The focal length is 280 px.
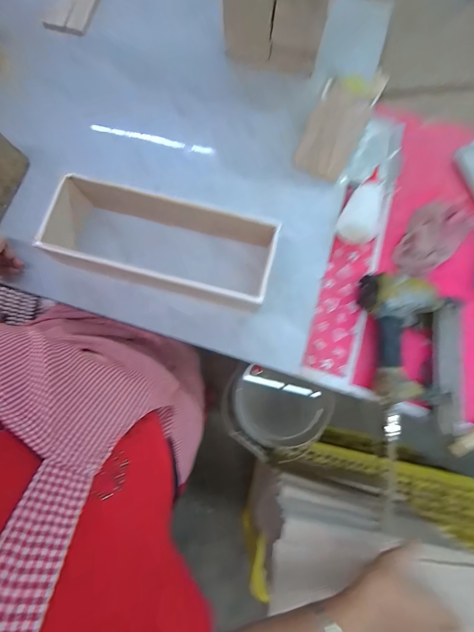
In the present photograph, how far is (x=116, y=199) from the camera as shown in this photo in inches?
17.23

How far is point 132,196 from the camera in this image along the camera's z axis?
41.7 cm

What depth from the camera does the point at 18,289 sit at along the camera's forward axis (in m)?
0.451

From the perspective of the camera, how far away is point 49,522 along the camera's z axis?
0.156m

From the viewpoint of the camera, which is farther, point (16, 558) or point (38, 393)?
point (38, 393)

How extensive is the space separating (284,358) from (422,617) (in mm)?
363

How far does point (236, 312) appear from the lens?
0.462m

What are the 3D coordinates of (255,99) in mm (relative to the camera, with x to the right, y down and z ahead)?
(37, -464, 581)

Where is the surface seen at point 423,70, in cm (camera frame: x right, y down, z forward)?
(38.5, -51.3, 57.9)

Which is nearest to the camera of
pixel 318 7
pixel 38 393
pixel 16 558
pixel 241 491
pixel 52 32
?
pixel 16 558

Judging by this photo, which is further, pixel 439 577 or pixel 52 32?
pixel 52 32

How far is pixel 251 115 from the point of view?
2.014 feet

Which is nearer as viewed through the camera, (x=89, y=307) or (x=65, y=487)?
(x=65, y=487)

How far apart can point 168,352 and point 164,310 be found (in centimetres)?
12.1

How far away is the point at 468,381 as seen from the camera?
1.570 ft

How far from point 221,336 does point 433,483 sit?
809 millimetres

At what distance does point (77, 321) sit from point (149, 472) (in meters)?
0.351

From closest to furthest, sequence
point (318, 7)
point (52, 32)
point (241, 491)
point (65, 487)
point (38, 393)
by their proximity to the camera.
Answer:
point (65, 487)
point (38, 393)
point (318, 7)
point (52, 32)
point (241, 491)

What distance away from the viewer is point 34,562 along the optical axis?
5.53 inches

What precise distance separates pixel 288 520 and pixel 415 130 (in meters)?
0.755

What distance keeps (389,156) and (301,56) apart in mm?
242

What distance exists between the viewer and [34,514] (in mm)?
156

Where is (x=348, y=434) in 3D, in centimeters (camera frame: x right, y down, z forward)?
(40.4, 43.3, 105.7)
